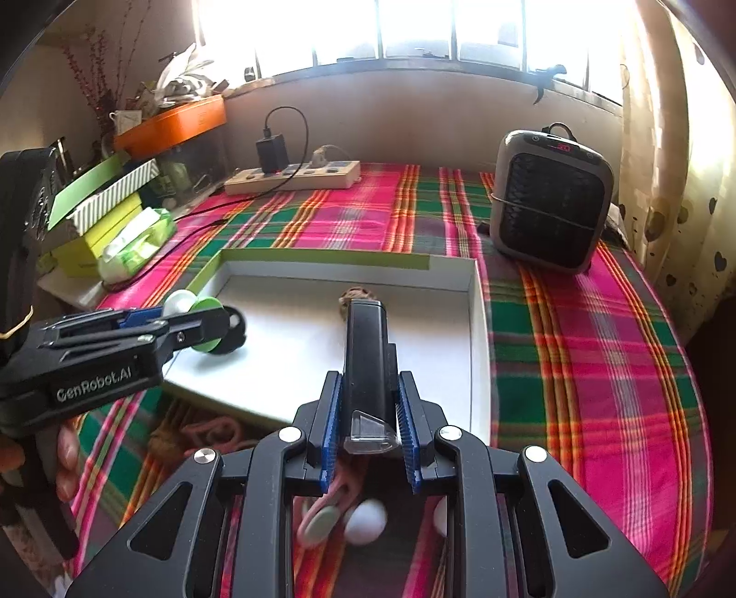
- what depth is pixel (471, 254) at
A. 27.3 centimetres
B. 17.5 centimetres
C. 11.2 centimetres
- A. 27.3 centimetres
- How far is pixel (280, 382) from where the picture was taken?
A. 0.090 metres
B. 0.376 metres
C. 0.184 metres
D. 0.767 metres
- C. 0.184 metres
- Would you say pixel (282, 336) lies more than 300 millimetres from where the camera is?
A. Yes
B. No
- B. No
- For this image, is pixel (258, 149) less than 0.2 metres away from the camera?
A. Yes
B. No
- B. No
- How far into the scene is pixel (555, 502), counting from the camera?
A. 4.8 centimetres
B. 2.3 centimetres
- A. 4.8 centimetres
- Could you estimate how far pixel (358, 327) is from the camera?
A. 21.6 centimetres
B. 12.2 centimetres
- B. 12.2 centimetres
